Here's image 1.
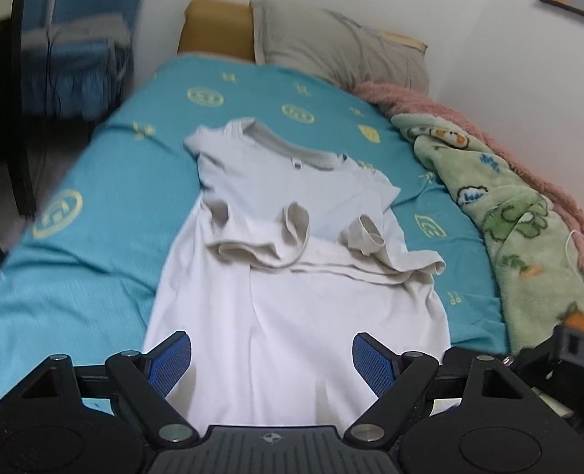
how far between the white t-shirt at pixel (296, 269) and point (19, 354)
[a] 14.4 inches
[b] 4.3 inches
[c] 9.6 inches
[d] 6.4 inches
[c]
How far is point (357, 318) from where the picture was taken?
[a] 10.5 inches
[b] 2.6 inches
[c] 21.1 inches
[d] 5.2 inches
[a]
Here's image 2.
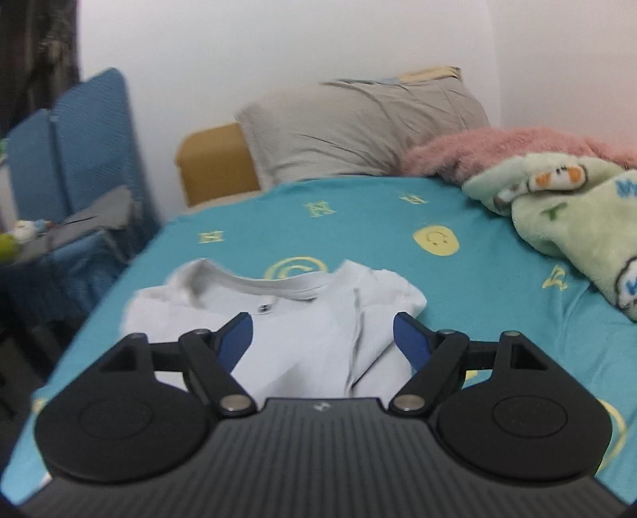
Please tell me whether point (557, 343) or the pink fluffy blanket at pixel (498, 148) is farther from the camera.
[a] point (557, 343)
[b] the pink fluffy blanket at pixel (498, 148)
[b]
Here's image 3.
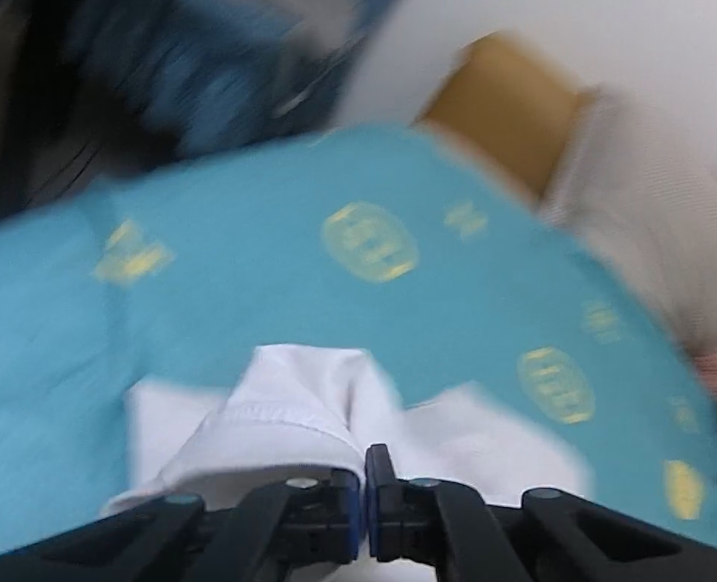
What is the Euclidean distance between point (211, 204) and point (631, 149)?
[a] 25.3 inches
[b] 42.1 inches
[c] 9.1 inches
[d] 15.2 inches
[a]
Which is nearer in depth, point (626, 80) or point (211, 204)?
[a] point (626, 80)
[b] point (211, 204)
[b]
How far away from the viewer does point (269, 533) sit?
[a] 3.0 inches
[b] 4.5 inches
[a]
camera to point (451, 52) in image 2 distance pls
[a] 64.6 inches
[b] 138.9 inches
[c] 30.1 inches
[c]
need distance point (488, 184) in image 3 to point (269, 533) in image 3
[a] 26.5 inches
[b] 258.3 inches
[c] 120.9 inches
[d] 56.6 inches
[a]
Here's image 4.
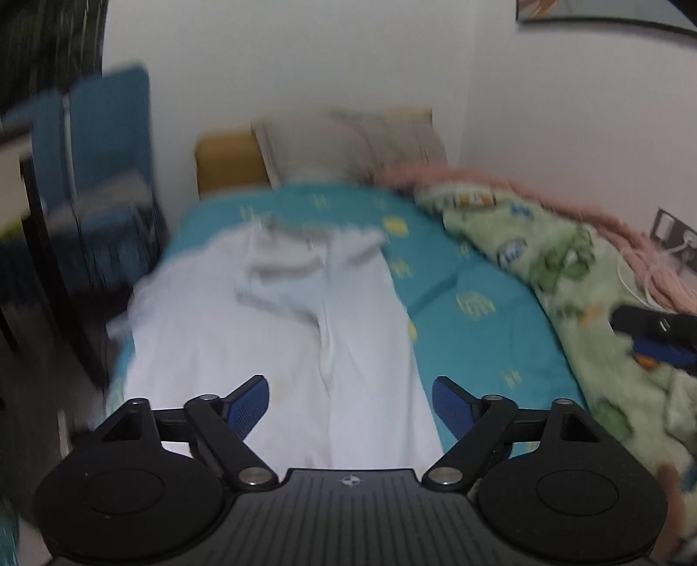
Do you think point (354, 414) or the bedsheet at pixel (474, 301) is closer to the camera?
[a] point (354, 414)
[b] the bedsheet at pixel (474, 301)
[a]
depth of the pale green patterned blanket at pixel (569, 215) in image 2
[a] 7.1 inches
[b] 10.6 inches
[b]
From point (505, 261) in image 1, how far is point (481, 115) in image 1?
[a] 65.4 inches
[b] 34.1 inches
[b]
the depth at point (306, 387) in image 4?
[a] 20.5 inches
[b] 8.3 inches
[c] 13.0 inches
[c]
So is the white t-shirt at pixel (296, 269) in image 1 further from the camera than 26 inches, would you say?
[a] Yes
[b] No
[b]
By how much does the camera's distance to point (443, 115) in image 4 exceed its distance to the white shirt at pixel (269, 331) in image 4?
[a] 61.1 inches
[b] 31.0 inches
[b]
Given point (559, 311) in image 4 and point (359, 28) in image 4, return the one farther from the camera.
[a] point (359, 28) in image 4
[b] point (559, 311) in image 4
[a]
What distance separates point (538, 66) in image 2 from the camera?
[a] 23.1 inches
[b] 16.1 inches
[a]
